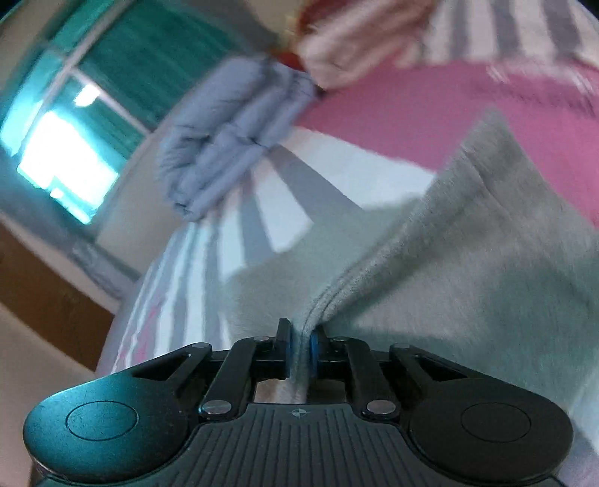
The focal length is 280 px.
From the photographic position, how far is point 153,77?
118.9 centimetres

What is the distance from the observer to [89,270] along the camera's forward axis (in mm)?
1330

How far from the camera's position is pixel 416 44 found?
38.8 centimetres

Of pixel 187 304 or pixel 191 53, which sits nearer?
pixel 187 304

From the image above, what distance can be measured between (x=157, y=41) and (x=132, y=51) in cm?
16.7

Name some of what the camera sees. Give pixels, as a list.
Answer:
- pants [468, 270]

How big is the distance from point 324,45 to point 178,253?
727 millimetres

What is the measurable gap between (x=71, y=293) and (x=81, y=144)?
0.977 m

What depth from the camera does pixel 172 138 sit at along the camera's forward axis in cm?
69.0

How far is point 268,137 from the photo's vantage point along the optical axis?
0.705 metres

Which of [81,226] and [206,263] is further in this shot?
[81,226]

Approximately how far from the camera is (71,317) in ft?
4.645

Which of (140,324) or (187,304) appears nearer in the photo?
(187,304)

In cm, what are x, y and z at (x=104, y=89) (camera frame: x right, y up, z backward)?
(-120.3, 103.4, -111.7)

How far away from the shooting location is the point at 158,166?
0.743 m

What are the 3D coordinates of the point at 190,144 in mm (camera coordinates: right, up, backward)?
(-323, 334, -702)

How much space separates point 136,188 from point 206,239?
113.5 centimetres

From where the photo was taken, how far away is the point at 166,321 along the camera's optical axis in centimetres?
52.2
